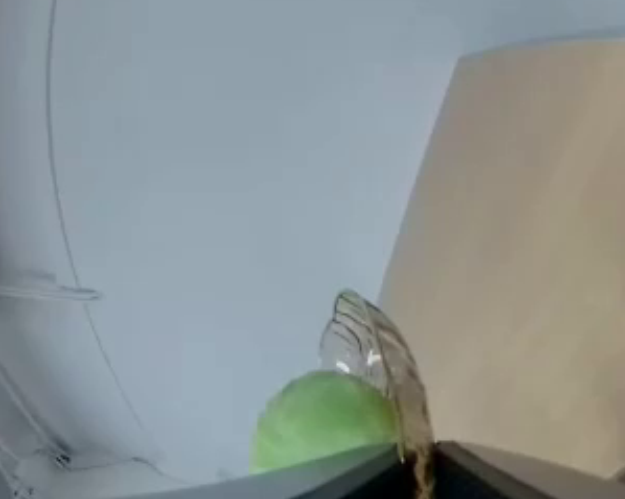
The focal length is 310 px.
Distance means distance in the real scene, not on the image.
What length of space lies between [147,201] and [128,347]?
87.0 cm

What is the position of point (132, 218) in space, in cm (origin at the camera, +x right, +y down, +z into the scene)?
(-68.8, -12.8, 123.1)

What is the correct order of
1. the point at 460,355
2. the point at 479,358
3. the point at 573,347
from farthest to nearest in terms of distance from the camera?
the point at 460,355 → the point at 479,358 → the point at 573,347

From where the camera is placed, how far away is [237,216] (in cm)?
117.4

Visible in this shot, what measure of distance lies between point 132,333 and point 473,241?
1.634 metres

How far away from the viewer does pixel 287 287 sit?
51.13 inches

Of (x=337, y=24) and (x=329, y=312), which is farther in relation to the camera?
(x=329, y=312)

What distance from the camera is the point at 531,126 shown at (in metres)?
0.380

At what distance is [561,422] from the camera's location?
0.685 feet

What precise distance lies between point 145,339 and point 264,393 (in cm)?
67.3

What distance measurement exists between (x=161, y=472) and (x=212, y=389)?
152.7 centimetres

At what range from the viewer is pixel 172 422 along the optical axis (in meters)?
1.965

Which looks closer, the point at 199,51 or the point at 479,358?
the point at 479,358

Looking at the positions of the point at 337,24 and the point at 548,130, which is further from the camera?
the point at 337,24

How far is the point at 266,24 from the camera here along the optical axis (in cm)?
86.4

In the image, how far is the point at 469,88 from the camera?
0.672m

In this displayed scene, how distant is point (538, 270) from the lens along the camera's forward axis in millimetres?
306

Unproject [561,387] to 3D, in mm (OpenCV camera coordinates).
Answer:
(236, 134, 223)

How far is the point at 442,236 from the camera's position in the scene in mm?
665

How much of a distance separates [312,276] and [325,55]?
765mm

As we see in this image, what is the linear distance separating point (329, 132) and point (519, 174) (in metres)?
0.689

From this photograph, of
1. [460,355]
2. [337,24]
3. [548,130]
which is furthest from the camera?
[337,24]

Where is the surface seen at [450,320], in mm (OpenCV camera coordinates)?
(249, 130, 531)
